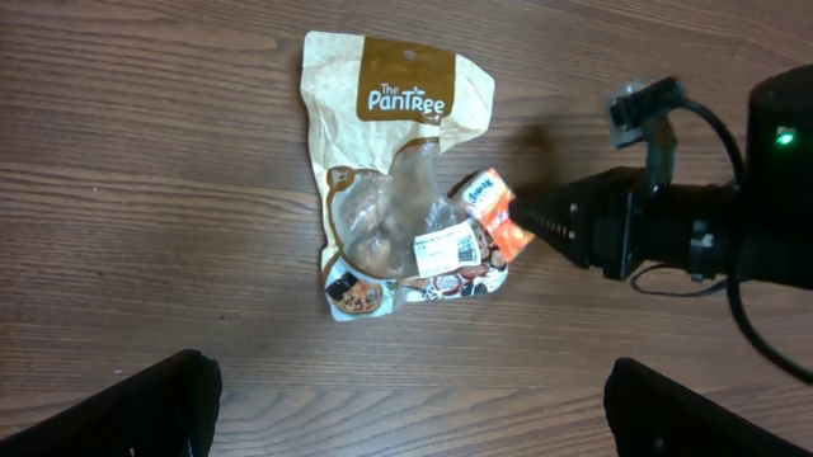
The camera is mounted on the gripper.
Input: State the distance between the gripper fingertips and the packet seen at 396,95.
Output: 23.2 cm
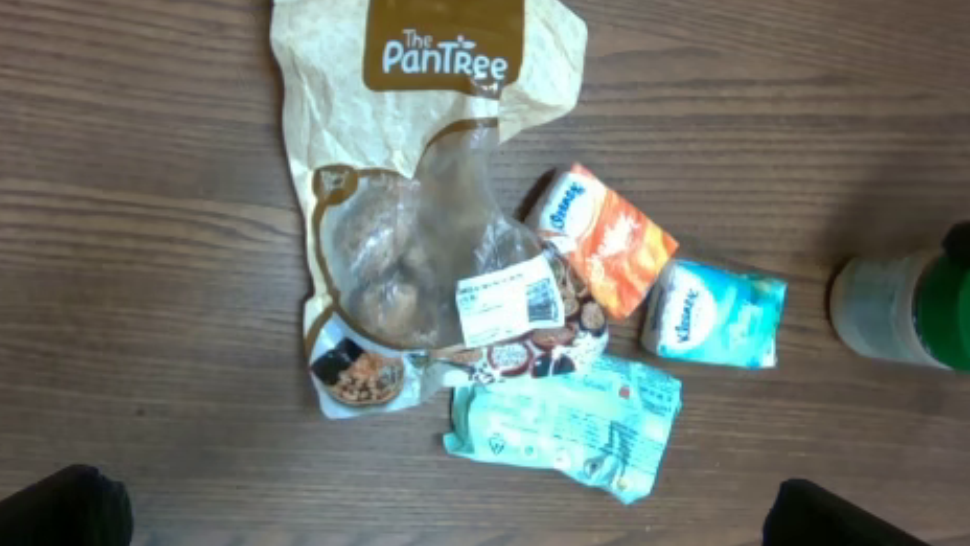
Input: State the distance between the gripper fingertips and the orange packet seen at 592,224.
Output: 27.0 cm
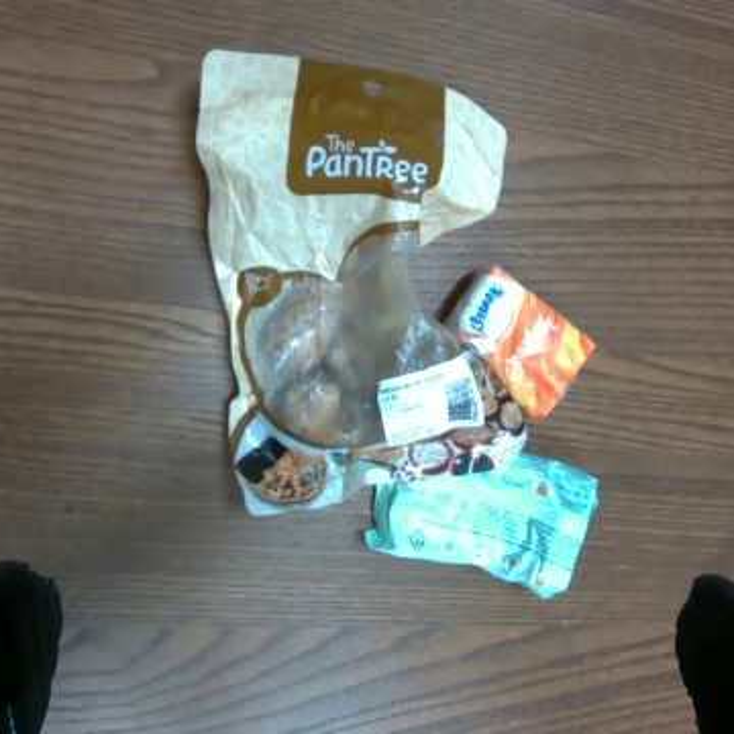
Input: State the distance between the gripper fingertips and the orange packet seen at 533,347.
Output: 27.4 cm
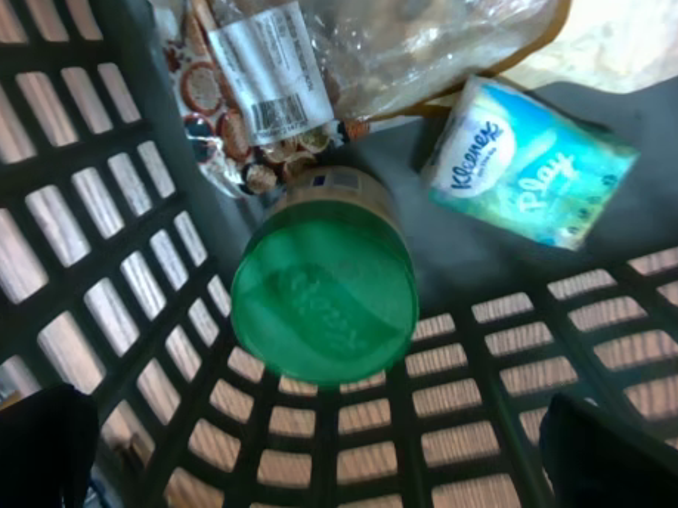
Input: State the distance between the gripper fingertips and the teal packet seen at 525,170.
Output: 14.8 cm
